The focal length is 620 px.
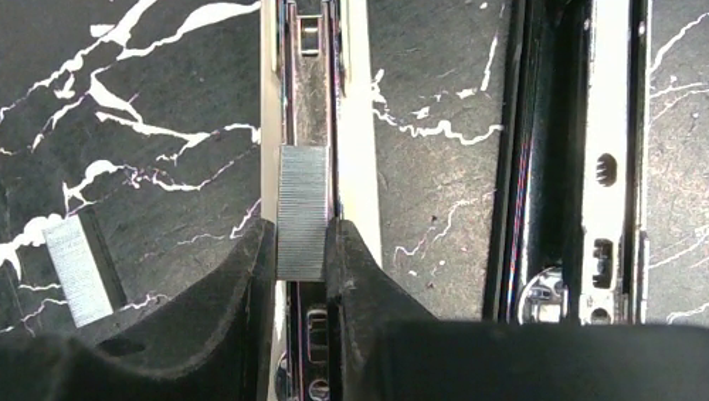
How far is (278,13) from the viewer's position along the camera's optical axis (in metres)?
0.182

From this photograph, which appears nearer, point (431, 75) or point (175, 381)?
point (175, 381)

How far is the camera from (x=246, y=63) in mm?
190

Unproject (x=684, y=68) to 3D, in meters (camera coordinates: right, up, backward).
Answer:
(0.100, 0.040, -0.187)

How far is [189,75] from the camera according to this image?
19.0cm

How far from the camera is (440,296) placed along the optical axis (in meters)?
0.187

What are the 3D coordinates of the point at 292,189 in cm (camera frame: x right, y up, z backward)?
(-1.5, 0.3, -15.1)

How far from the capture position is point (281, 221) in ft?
0.496

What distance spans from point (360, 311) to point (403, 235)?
0.325 feet

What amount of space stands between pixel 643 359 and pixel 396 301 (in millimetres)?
61

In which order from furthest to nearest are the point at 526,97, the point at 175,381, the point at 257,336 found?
1. the point at 526,97
2. the point at 257,336
3. the point at 175,381

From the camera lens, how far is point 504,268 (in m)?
0.181

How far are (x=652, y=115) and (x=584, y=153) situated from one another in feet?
0.149

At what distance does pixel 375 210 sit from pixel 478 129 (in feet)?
0.131

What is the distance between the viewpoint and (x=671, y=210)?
18.6 cm

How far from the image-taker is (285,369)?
0.163 m

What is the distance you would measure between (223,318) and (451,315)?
0.367ft

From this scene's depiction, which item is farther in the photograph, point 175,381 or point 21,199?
point 21,199

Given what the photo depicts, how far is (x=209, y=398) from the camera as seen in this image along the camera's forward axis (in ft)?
0.207

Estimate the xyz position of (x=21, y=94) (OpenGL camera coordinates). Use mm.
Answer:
(-107, 34, -192)

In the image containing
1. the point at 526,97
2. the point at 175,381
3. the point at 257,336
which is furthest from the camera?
the point at 526,97

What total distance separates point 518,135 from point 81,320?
14.1cm

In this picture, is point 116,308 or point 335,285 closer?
point 335,285
